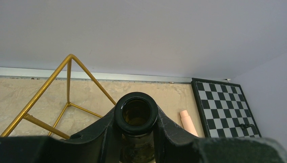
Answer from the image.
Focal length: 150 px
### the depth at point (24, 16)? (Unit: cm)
I'd estimate 24.2 centimetres.

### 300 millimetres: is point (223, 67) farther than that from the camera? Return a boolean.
True

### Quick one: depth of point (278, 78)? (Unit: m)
Close to 0.574 metres.

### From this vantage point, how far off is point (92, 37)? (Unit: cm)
31.2 centimetres.

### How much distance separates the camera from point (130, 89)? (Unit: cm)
Around 44.1 centimetres.

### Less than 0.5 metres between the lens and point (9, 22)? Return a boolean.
True

